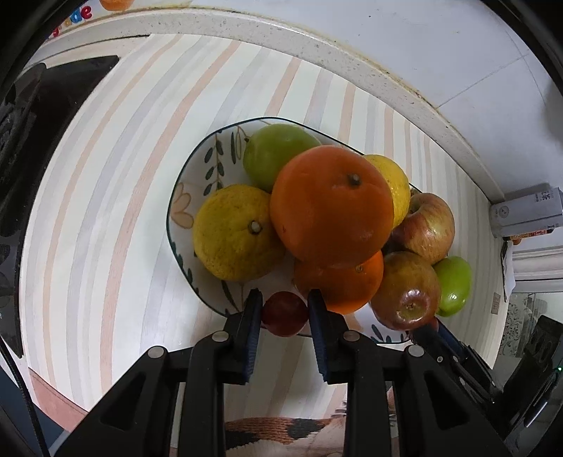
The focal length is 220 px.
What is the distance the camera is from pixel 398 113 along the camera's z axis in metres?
0.244

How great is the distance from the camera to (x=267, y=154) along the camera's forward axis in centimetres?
12.4

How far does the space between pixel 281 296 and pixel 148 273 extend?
0.107 metres

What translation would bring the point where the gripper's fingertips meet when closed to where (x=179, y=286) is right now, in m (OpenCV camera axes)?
(-0.079, 0.001, 0.018)

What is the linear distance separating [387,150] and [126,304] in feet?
1.029

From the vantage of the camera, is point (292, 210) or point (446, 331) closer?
point (292, 210)

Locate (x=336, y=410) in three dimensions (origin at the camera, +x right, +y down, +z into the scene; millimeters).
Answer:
(57, 184, 172)

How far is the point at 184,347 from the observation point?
0.471 feet

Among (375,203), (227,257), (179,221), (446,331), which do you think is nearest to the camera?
(375,203)

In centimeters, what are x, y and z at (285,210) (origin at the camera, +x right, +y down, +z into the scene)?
(0.1, -1.2, 9.1)

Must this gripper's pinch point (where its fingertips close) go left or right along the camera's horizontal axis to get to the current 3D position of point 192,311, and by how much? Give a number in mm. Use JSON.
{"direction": "left", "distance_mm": 70}

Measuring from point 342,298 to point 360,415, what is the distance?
91mm

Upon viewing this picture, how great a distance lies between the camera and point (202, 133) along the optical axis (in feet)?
0.544

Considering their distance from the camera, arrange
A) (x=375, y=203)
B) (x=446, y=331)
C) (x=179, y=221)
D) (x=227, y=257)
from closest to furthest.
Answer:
(x=375, y=203) < (x=227, y=257) < (x=179, y=221) < (x=446, y=331)

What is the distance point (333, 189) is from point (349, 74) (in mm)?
244

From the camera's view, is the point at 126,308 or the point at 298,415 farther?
the point at 298,415

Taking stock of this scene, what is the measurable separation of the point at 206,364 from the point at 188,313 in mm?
104

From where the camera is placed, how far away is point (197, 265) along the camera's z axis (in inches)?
5.30

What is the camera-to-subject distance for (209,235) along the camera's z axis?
10.6cm

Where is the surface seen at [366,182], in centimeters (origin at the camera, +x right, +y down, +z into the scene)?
(3.6, -2.4, 8.6)

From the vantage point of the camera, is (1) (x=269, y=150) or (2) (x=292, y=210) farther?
(1) (x=269, y=150)

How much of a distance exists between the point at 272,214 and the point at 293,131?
0.211 ft

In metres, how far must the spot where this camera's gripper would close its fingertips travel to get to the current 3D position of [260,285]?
0.031

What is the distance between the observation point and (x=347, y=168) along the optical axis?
8.6cm

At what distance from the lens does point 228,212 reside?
0.344 ft

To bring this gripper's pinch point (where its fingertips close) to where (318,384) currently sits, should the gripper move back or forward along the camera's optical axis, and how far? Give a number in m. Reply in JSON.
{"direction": "forward", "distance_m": 0.040}

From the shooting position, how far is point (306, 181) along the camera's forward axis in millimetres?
86
